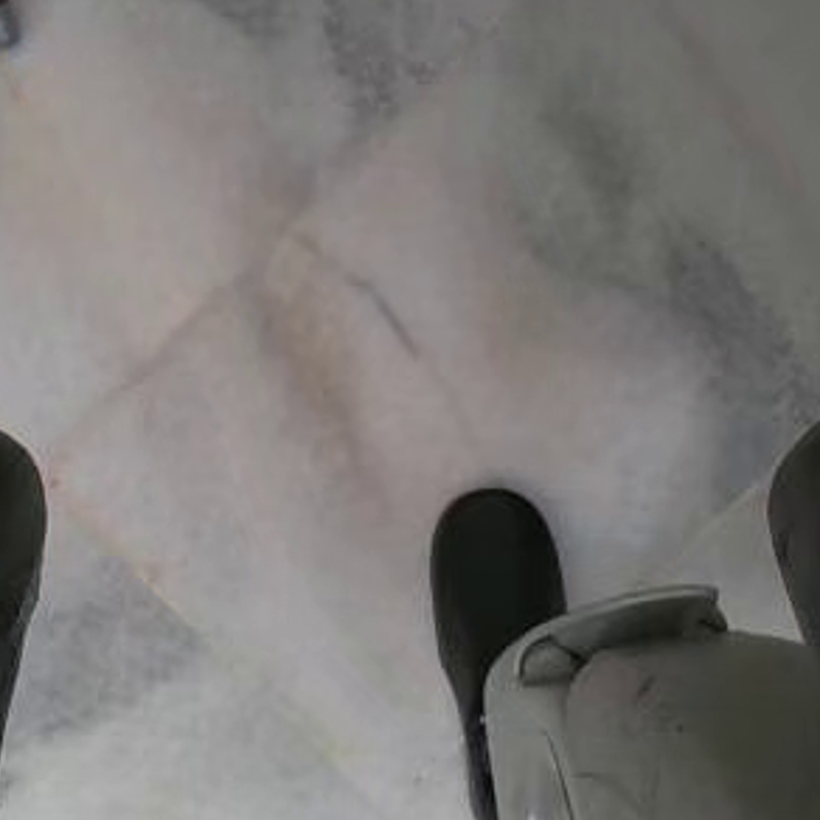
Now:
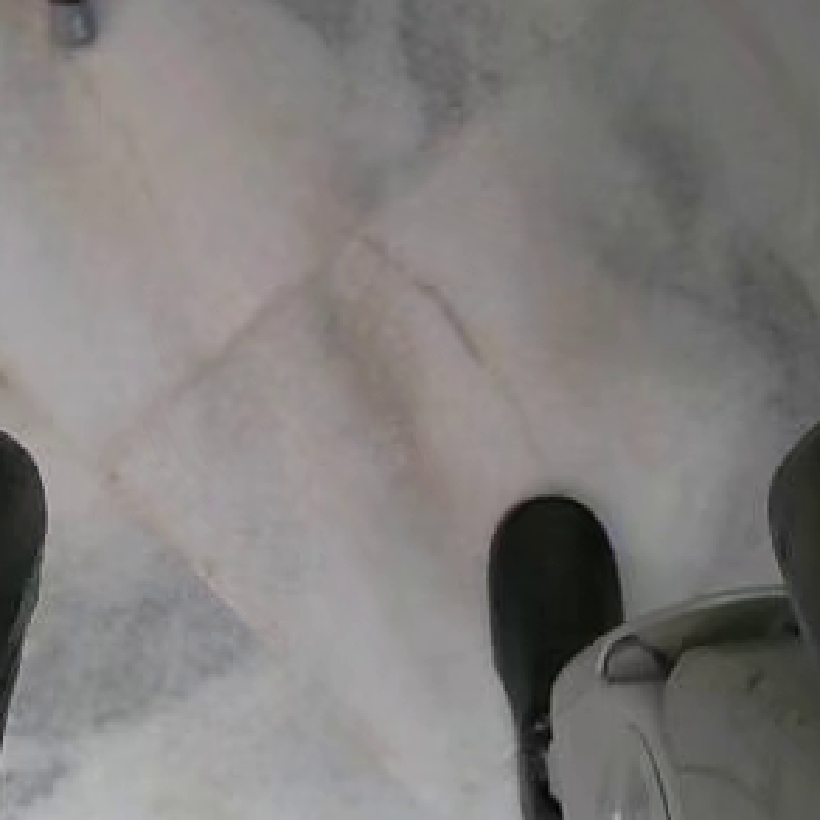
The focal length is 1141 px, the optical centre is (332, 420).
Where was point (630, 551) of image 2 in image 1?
[570, 542]
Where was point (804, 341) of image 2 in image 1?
[737, 326]
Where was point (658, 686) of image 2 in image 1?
[564, 690]
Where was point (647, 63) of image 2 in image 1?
[574, 52]
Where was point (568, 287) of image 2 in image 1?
[502, 280]
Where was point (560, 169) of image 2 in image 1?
[490, 162]
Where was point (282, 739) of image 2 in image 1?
[230, 741]
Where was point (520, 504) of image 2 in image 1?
[460, 497]
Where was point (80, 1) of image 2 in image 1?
[1, 4]
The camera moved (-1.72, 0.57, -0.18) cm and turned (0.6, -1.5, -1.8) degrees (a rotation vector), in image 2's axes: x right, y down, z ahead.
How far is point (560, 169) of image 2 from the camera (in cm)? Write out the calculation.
Same point in image 1: (490, 162)
Lens distortion: small
With the camera's turn undone = (490, 162) rotated by (-0.6, 1.5, 1.8) degrees = (528, 179)
Disparity in x = 528 - 560 = -32 px
Pixels from centre = 528 - 332 = 196 px
Depth = (focal length * move right - pixels from centre * move ahead) / disparity = (1141 * (-1.72) - 196 * (-0.18)) / (-32) = (-1962.52 - (-35.28)) / (-32) = -1927.24 / (-32) = 60.2 cm
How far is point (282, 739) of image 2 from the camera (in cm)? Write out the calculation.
Same point in image 1: (230, 741)
Lens distortion: small
With the camera's turn undone = (230, 741) rotated by (-0.6, 1.5, 1.8) degrees = (250, 750)
Disparity in x = 250 - 282 = -32 px
Pixels from centre = 250 - 332 = -82 px
Depth = (focal length * move right - pixels from centre * move ahead) / disparity = (1141 * (-1.72) - (-82) * (-0.18)) / (-32) = (-1962.52 - 14.76) / (-32) = -1977.28 / (-32) = 61.8 cm
